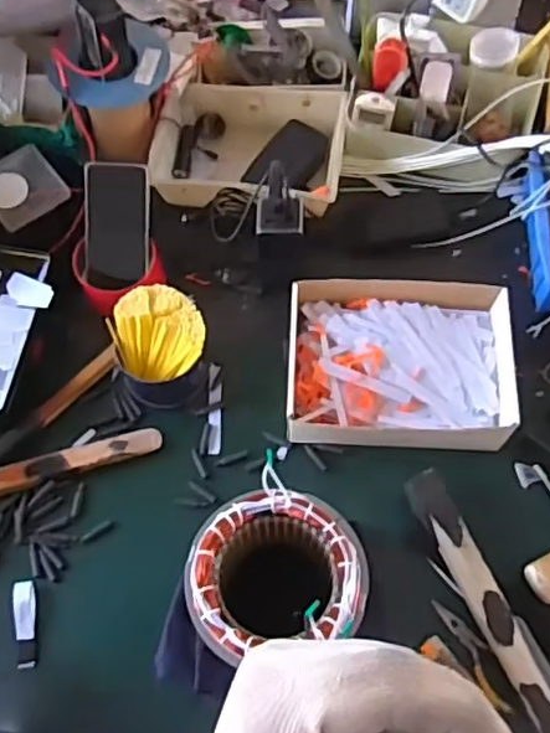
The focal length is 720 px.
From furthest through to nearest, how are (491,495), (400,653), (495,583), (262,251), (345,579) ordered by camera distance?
(262,251), (491,495), (495,583), (345,579), (400,653)

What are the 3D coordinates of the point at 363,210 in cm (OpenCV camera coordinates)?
(11.4, -20.3, 94.0)

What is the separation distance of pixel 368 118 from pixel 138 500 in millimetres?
556

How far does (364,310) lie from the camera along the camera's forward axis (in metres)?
0.84

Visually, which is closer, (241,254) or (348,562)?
(348,562)

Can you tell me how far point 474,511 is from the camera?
80.2 cm

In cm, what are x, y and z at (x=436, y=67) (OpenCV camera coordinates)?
(20.4, -37.9, 92.3)

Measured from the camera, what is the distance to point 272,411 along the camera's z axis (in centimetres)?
85.5

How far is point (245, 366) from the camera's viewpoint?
2.871 feet

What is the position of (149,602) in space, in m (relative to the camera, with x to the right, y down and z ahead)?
(-0.136, 0.255, 0.771)

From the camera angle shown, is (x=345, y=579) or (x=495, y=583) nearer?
(x=345, y=579)

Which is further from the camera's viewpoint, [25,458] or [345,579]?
[25,458]

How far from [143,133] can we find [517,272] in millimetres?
529

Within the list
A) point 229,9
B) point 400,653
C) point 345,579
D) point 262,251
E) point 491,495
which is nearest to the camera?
point 400,653

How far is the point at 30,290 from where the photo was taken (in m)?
0.87

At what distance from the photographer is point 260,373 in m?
0.87

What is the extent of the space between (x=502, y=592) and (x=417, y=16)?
72.4 centimetres

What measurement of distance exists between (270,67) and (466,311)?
48.2 cm

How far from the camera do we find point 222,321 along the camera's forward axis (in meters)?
0.90

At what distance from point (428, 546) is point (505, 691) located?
15.4cm

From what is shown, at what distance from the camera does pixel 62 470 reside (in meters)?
0.80

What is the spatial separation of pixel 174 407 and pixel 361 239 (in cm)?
32.6

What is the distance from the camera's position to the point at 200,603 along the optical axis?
0.59 metres
